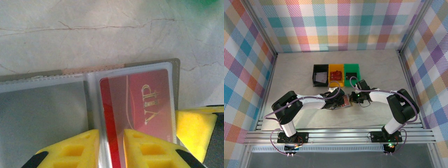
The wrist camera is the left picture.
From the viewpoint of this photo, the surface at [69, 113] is 8.9 cm away.
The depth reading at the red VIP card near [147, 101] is 10.6 cm.
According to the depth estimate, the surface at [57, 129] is 8.6 cm from the camera.
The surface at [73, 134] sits 9.1 cm from the camera.
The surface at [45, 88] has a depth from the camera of 8.3 cm.
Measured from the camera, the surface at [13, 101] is 7.6 cm away.
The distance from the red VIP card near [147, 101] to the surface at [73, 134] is 5.8 cm.
